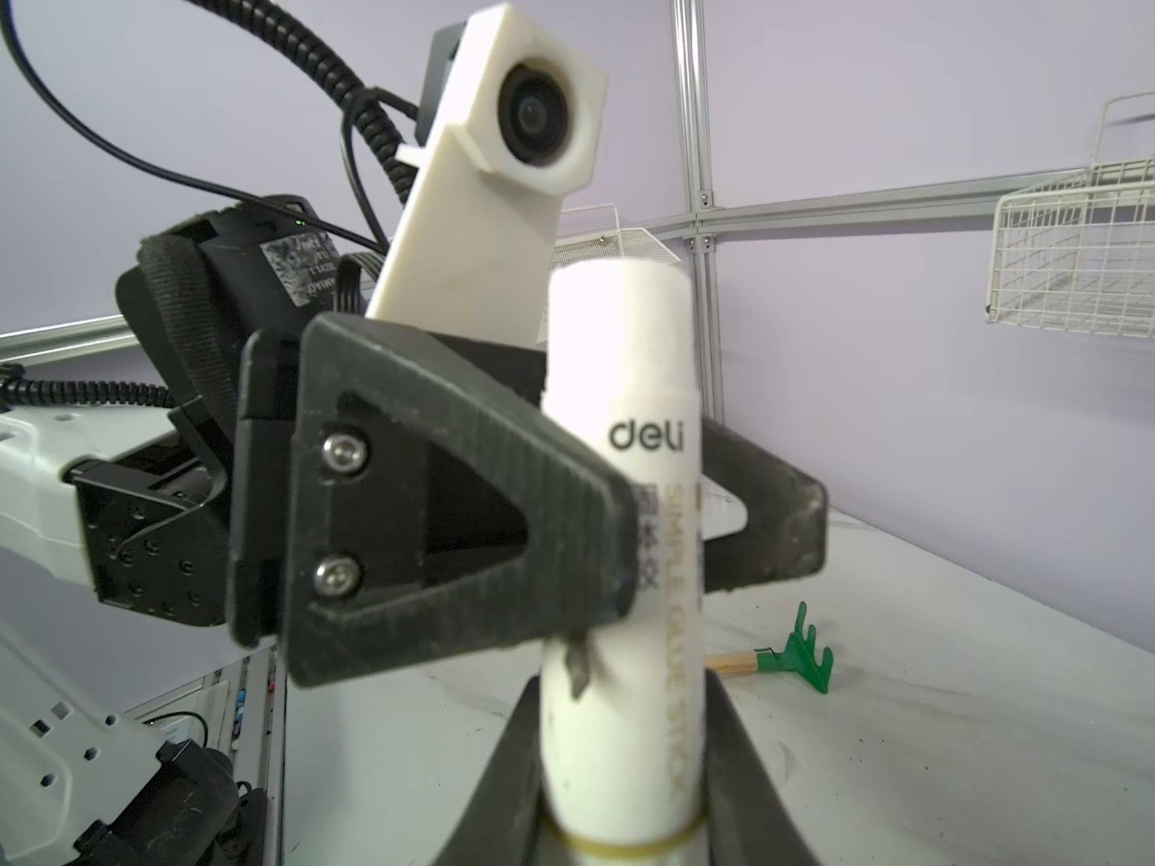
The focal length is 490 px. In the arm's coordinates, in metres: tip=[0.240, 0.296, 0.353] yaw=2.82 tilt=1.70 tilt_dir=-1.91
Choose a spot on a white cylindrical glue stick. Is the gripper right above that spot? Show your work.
White cylindrical glue stick: at (618, 737)
Going straight down, the gripper lands at: (619, 699)
Error right in the image ≈ 0.003 m
Error up in the image ≈ -0.029 m
Image right, in the arm's axes = (cos(yaw), sin(yaw)) = (cos(2.82), sin(2.82)) = (-0.949, 0.316)
Image up, in the arm's axes = (-sin(yaw), cos(yaw)) = (-0.316, -0.949)
Move = error right × image right + error up × image up = 0.003 × (-0.949, 0.316) + (-0.029) × (-0.316, -0.949) = (0.006, 0.028) m
Goal = tip + move = (0.240, 0.296) + (0.006, 0.028) = (0.246, 0.324) m
Distance to move = √(0.006² + 0.028²) = 0.029 m
Lined up (within 0.02 m)? 0.029 ≥ 0.02, so no
